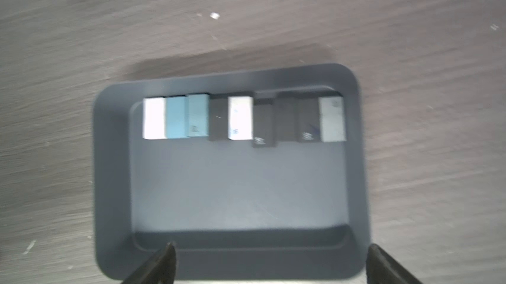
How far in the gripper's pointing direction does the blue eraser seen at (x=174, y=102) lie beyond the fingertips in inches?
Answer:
about 6.3in
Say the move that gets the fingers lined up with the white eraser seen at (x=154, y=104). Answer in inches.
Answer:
5.6in left, 0.7in up
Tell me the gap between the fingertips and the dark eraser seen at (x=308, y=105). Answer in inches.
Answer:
about 6.0in
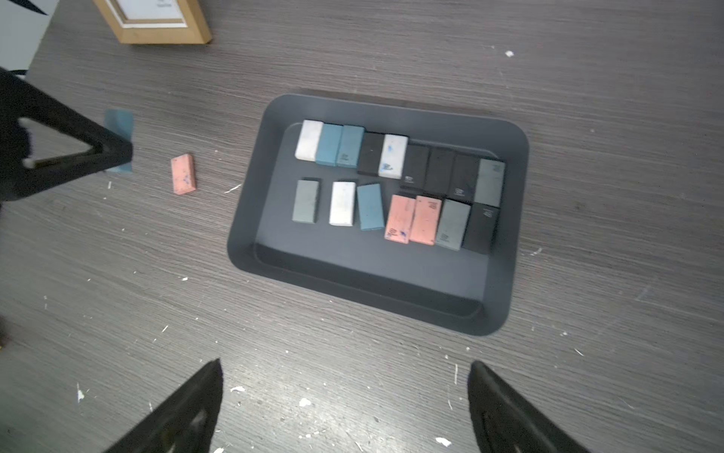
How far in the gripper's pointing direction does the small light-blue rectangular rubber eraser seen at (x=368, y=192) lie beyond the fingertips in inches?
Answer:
about 7.8in
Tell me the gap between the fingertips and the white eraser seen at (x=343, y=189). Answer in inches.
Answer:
about 8.1in
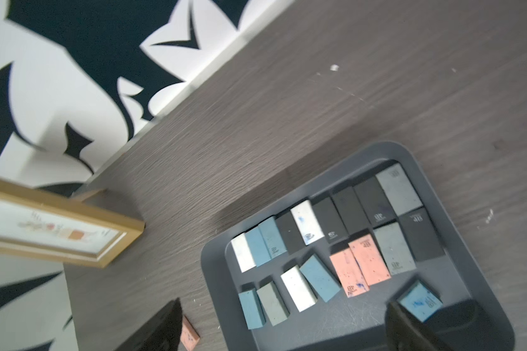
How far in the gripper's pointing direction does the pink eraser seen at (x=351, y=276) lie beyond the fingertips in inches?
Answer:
about 4.0in
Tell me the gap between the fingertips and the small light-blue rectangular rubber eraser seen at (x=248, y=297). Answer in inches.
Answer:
about 8.5in
